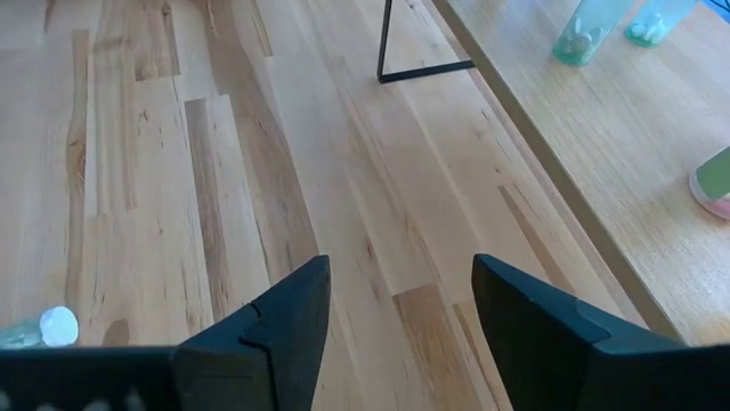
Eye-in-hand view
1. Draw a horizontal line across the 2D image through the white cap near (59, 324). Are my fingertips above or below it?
above
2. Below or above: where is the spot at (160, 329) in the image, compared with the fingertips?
below
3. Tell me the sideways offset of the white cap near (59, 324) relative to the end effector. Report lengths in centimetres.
21.8 cm to the left
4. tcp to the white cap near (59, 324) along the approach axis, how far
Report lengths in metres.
0.103 m
